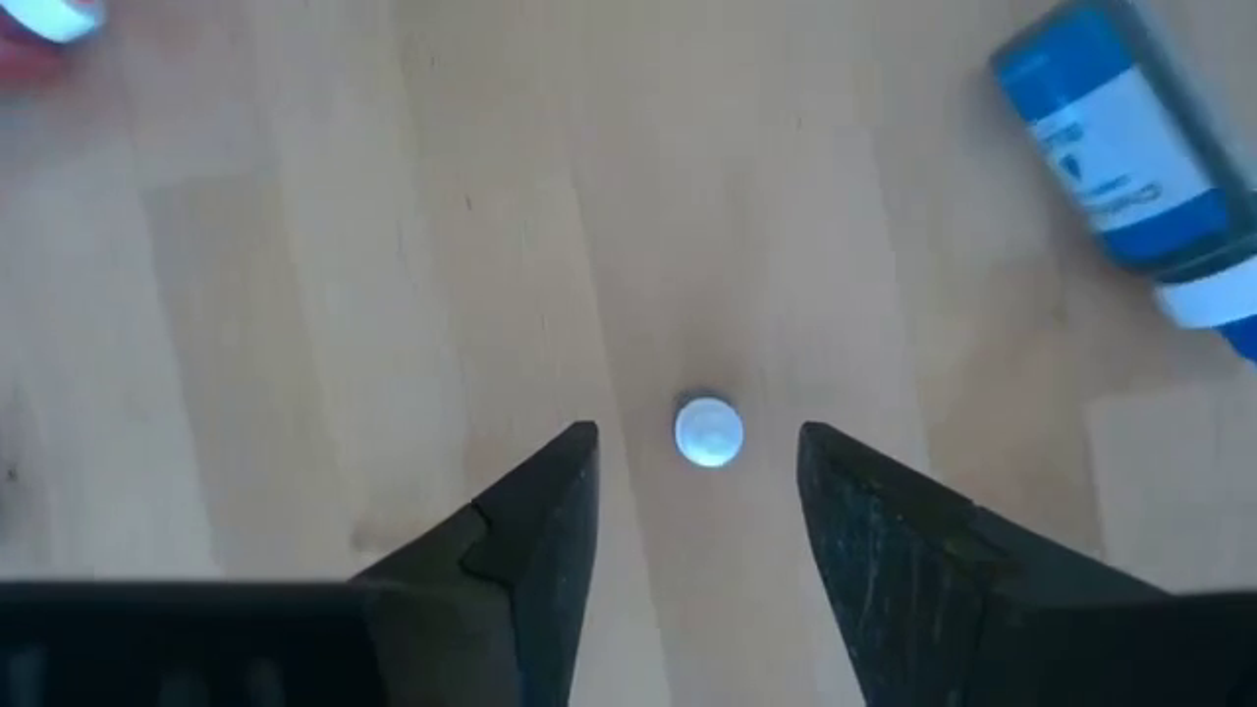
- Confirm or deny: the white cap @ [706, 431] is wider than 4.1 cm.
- no
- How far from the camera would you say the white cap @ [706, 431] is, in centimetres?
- approx. 16.8 cm
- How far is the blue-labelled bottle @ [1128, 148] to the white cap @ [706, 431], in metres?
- approx. 0.131 m
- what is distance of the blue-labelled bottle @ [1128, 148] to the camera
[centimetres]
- approx. 16.3 cm
